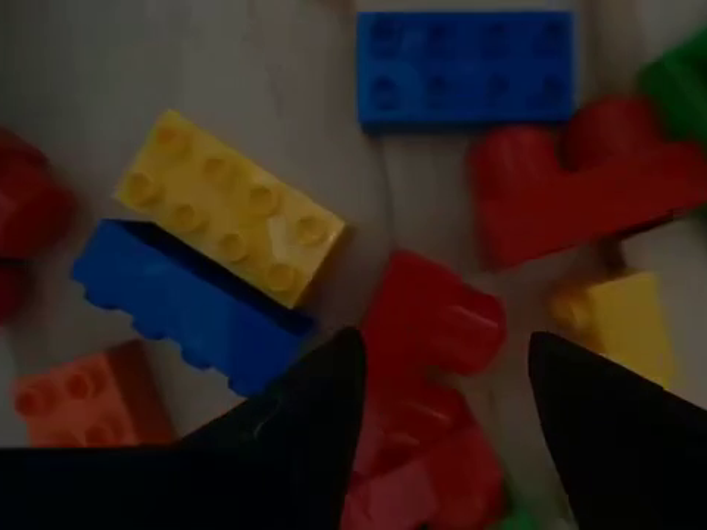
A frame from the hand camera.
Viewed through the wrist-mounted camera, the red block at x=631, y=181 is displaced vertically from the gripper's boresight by 1.3 inches up.
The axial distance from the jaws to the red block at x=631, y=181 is 1.4 inches.
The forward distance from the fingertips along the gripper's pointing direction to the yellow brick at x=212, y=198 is 1.7 inches.
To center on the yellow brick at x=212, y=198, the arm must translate left.
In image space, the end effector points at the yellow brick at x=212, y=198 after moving up.
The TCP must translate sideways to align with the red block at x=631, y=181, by 2.0 inches to the right.
